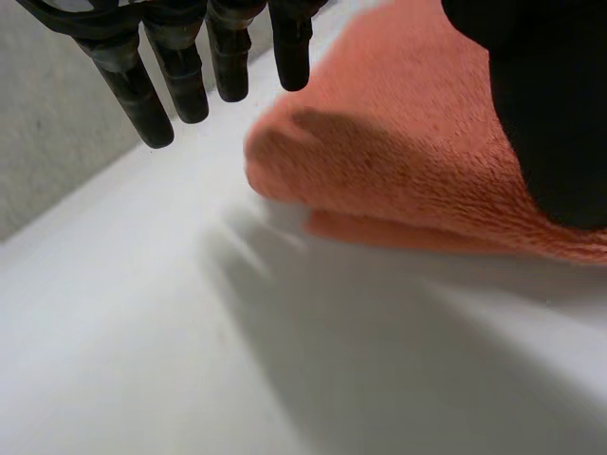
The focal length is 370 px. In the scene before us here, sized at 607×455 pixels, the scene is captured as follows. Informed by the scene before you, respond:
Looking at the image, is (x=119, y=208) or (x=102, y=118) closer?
(x=119, y=208)

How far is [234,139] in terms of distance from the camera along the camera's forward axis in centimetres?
36.9

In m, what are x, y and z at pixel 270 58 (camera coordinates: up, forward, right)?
(0.276, 0.592, -0.054)

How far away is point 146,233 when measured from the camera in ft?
0.99

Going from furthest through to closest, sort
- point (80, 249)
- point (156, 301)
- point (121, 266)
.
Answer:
point (80, 249) → point (121, 266) → point (156, 301)

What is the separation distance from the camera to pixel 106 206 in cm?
40.9

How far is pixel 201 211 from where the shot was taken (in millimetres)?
286

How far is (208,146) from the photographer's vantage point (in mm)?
395

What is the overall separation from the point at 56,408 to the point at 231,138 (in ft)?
0.87

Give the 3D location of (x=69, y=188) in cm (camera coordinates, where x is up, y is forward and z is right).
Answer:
(6.6, 57.5, -36.5)

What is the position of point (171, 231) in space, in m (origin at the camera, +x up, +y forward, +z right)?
(-0.001, 0.285, -0.102)

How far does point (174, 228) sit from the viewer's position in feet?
0.94

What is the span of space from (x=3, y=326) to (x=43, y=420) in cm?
13.1

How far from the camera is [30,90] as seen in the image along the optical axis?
51.1cm

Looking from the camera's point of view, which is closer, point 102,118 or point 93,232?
point 93,232

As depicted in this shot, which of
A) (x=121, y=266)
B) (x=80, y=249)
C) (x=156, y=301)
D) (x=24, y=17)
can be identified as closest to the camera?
(x=156, y=301)

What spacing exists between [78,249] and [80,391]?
6.95 inches

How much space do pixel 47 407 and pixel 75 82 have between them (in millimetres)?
488

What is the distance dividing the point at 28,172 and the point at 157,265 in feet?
1.41

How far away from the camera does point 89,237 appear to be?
0.35m

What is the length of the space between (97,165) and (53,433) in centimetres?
48.3

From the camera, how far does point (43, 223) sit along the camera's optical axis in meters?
0.53

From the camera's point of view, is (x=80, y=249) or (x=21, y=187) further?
(x=21, y=187)
